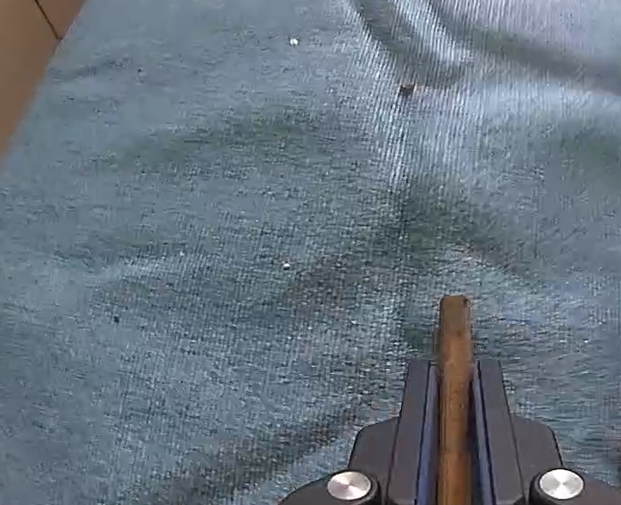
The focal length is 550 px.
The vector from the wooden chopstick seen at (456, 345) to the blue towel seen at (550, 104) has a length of 81 mm.
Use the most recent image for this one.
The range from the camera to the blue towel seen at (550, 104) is 151 mm.
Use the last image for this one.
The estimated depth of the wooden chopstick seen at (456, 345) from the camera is 128 mm.
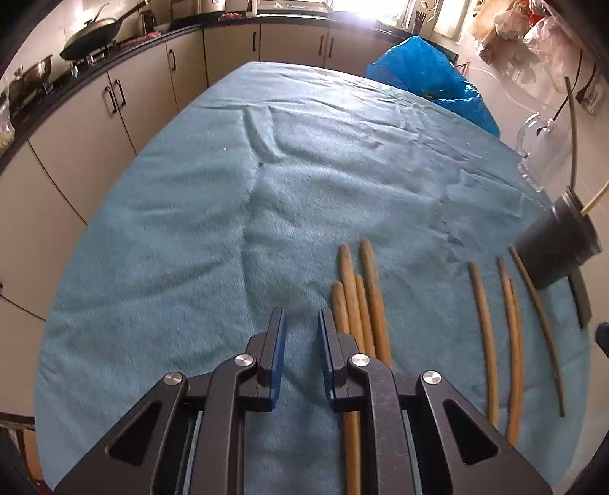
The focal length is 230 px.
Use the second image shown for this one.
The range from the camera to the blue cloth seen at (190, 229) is 147 mm.
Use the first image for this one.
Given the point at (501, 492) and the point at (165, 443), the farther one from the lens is the point at (165, 443).
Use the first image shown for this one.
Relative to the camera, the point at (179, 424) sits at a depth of 133 mm.
